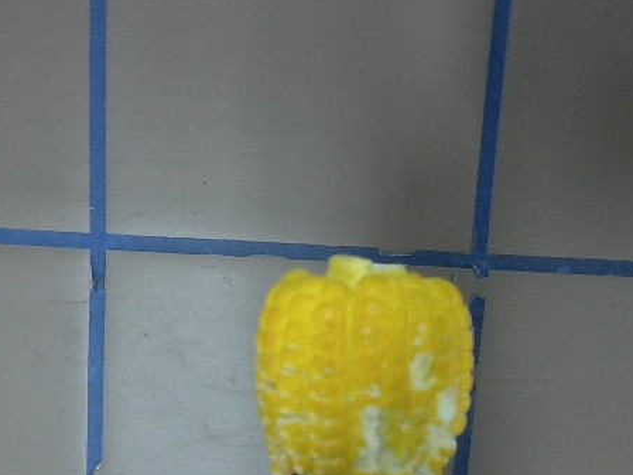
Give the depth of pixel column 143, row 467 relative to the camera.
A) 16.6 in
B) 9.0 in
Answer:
A
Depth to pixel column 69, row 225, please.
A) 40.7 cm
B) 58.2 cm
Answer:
A
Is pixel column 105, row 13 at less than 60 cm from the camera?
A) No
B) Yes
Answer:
B
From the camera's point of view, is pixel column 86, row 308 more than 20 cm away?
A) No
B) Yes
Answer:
B
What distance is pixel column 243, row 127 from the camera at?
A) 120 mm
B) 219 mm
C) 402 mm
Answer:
C
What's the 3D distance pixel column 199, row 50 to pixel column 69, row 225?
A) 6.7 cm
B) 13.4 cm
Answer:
B
